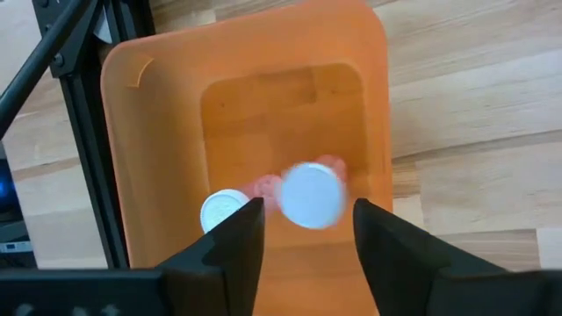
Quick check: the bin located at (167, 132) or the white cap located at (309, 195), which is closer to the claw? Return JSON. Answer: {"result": "white cap"}
